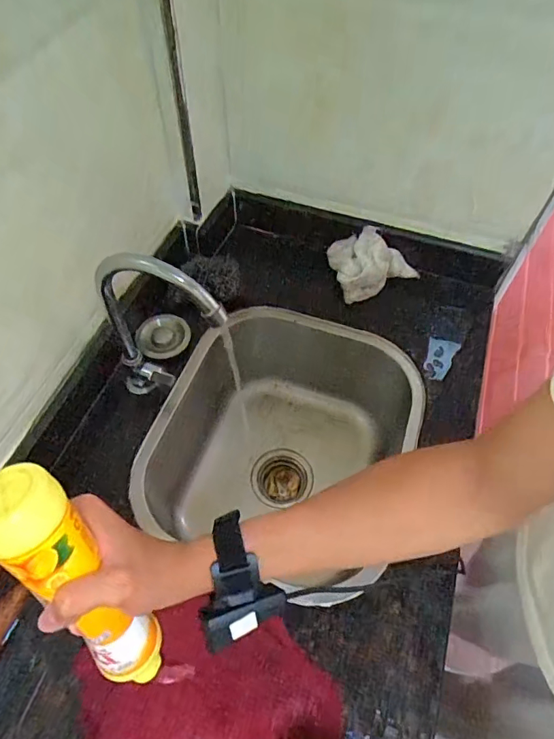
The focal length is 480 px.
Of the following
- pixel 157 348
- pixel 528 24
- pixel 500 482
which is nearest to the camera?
pixel 500 482

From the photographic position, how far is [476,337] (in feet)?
3.095

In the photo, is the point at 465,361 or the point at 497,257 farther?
the point at 465,361

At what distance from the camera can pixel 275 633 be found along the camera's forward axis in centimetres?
55.2

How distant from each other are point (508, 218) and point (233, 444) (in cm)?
60.6

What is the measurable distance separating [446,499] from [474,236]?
612mm

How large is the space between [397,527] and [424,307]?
63.7 centimetres

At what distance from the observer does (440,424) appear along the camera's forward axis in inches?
41.51

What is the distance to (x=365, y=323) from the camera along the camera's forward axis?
967 millimetres

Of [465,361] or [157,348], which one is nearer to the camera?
[157,348]

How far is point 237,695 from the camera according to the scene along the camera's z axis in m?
0.519

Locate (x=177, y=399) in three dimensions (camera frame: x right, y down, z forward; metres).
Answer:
(-0.164, 0.049, 0.797)

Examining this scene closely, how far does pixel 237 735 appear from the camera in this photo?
1.631ft

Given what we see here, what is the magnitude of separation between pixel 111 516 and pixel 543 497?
0.311 m

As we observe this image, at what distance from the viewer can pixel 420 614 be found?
567mm

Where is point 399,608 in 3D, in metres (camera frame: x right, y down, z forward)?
(0.145, 0.283, 0.570)

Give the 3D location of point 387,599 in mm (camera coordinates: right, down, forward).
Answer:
(132, 273, 574)

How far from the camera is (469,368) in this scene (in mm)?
991

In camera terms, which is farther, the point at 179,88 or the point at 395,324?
the point at 395,324

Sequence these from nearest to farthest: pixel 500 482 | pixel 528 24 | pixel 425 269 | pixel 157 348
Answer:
pixel 500 482 < pixel 528 24 < pixel 157 348 < pixel 425 269

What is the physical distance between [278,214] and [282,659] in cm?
71.7

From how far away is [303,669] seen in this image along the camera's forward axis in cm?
53.8

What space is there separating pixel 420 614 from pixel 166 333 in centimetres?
53.8
